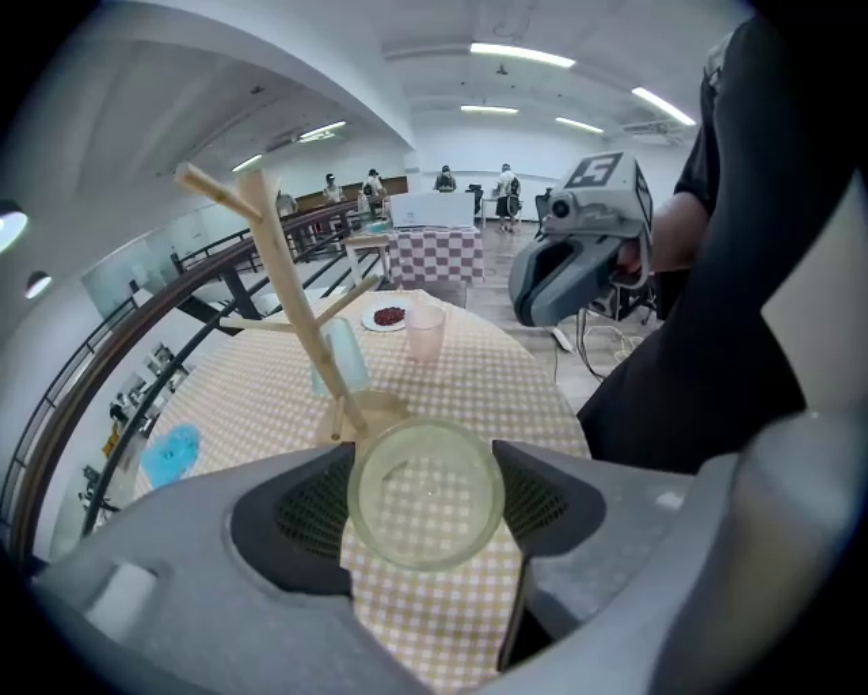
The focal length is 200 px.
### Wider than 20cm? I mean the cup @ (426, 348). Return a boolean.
false

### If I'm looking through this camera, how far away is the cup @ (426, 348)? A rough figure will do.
39cm

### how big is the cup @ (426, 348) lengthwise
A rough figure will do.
11cm

